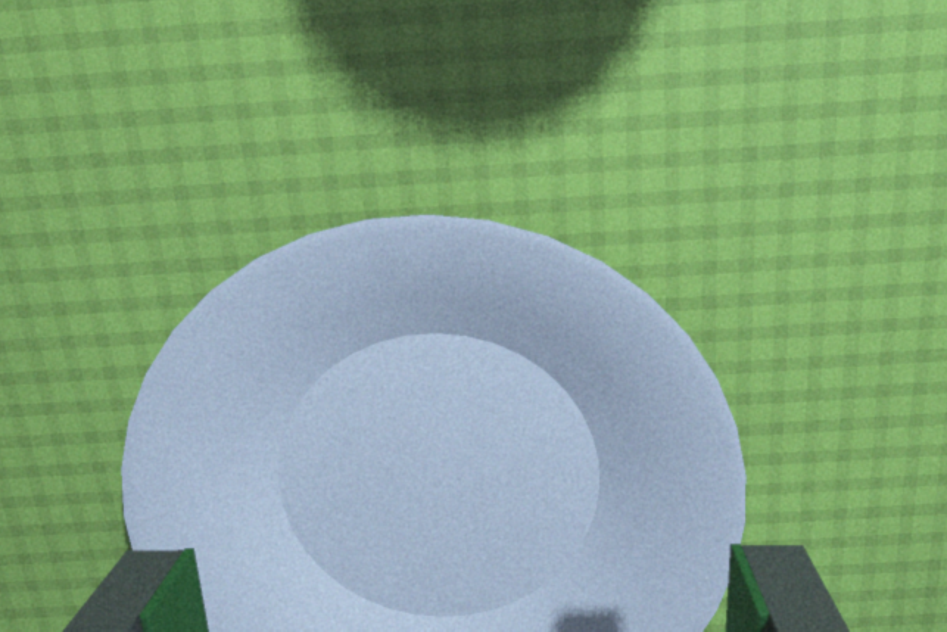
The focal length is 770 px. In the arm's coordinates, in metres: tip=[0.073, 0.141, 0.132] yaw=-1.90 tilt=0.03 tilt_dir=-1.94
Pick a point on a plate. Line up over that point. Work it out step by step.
Plate: pixel (436, 441)
Spot straight below the gripper: (472, 432)
Offset right in the image ≈ -0.010 m
Offset up in the image ≈ -0.002 m
Image right, in the arm's axes = (cos(yaw), sin(yaw)) = (cos(-1.90), sin(-1.90)) = (-0.323, -0.946)
Image up, in the arm's axes = (-sin(yaw), cos(yaw)) = (0.946, -0.323)
Move = offset right × image right + offset up × image up = -0.010 × (-0.323, -0.946) + (-0.002) × (0.946, -0.323) = (0.001, 0.010) m
New position = tip + move = (0.073, 0.141) + (0.001, 0.010) = (0.074, 0.151) m
Length of the move = √(0.001² + 0.010²) = 0.010 m
Already lined up (within 0.02 m)? 0.010 < 0.02, so yes
